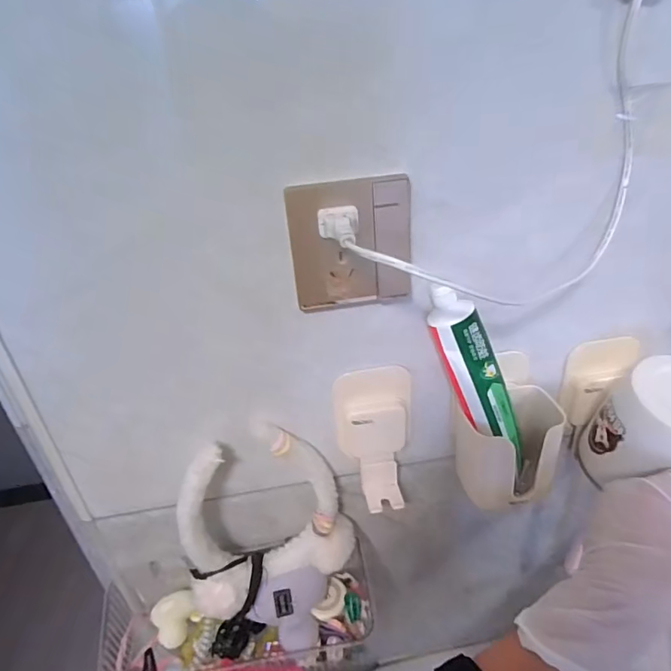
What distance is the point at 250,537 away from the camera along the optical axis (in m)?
0.491

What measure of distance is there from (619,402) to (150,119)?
397 mm

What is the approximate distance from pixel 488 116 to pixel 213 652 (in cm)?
50.3

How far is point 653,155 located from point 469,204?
0.470ft

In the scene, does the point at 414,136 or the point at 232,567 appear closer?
the point at 414,136

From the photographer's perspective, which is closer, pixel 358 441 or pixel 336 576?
pixel 358 441

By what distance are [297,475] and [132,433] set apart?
0.480 feet

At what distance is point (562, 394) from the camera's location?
17.48 inches

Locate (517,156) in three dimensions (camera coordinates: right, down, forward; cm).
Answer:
(13.0, -12.8, 34.9)

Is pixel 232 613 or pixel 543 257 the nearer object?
pixel 543 257

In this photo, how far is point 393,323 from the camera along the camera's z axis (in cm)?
38.7

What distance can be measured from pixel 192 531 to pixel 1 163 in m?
0.303

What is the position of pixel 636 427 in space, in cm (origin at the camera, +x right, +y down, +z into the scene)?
(22.4, 6.9, 36.2)

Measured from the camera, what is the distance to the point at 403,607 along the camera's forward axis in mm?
598

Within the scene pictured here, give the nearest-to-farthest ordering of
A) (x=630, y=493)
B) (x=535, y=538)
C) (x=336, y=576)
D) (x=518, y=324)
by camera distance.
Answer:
1. (x=630, y=493)
2. (x=518, y=324)
3. (x=336, y=576)
4. (x=535, y=538)

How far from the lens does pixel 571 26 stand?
308 millimetres

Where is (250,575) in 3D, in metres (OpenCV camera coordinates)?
(-0.077, 0.216, 0.436)

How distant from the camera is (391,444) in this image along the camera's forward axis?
1.438ft

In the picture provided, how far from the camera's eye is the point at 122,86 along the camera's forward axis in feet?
1.045

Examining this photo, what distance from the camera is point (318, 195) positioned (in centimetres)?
32.8

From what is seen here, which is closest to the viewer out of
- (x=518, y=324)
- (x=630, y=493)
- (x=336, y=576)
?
(x=630, y=493)

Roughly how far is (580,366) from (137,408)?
0.383 m

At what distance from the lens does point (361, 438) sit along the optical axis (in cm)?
42.9
